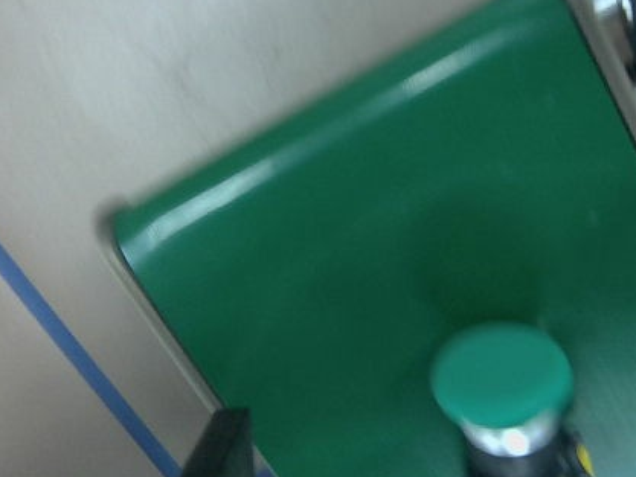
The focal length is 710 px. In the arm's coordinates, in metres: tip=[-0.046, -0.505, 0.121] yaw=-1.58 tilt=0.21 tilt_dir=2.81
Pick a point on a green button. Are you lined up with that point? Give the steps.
Green button: pixel (502, 374)
Spot straight below the gripper: (460, 296)
Gap right in the image ≈ 0.013 m
Gap up in the image ≈ -0.021 m
Image right, in the arm's axes = (cos(yaw), sin(yaw)) = (cos(-1.58), sin(-1.58)) = (-0.009, -1.000)
Image up, in the arm's axes = (-sin(yaw), cos(yaw)) = (1.000, -0.009)
Move = gap right · image right + gap up · image up = 0.013 · (-0.009, -1.000) + (-0.021) · (1.000, -0.009) = (-0.021, -0.013) m
Target = tip + move = (-0.046, -0.505) + (-0.021, -0.013) = (-0.067, -0.518) m
Distance to move = √((-0.021)² + (-0.013)²) = 0.025 m
Lined up (within 0.02 m)? 0.025 ≥ 0.02, so no
